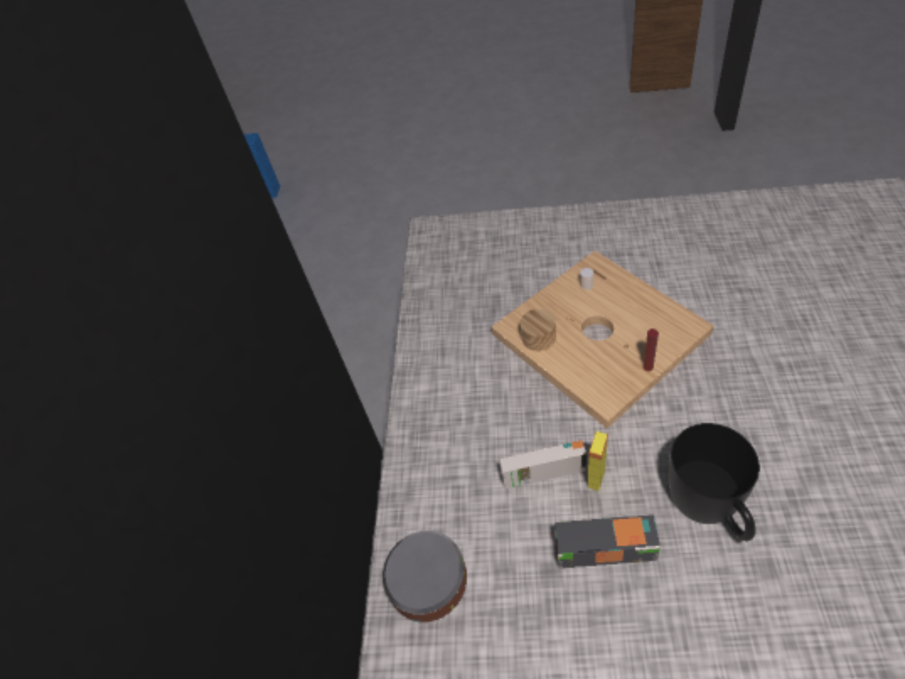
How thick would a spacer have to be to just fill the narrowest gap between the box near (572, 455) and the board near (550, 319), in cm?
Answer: 5.1 cm
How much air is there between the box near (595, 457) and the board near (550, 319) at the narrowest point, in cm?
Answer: 5.5 cm
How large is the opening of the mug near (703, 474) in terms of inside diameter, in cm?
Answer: 8.5 cm
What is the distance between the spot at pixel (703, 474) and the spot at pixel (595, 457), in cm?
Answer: 14.4 cm
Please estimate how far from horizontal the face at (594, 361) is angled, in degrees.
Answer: 0 degrees
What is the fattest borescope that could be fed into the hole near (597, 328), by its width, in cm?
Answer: 4.4 cm
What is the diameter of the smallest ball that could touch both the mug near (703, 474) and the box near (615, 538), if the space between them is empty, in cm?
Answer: 3.4 cm
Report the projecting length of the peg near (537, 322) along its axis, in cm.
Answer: 3.2 cm
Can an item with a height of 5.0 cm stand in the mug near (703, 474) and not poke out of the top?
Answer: yep
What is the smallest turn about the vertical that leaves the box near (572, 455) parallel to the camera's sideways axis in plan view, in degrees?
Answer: 9 degrees
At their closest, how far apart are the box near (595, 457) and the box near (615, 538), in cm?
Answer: 4.8 cm
